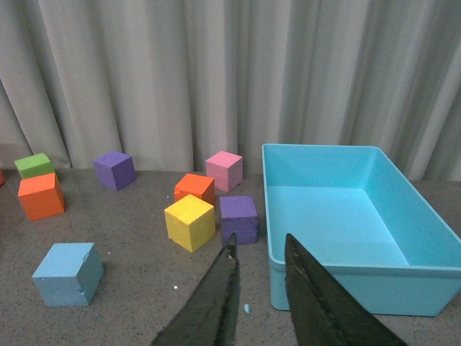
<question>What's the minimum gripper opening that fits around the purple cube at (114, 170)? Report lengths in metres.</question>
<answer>0.087</answer>
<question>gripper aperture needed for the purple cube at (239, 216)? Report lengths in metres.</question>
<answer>0.057</answer>
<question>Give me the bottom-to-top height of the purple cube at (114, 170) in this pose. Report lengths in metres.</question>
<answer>0.065</answer>
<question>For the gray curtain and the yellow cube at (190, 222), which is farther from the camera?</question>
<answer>gray curtain</answer>
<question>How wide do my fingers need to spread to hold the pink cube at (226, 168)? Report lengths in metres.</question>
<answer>0.080</answer>
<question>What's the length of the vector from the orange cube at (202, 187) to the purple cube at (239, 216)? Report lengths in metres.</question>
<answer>0.107</answer>
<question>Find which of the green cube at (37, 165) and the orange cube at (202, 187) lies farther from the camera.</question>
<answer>green cube</answer>
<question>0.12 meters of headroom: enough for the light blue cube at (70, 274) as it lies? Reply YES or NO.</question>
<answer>YES</answer>
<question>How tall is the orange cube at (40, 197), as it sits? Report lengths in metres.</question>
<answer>0.061</answer>
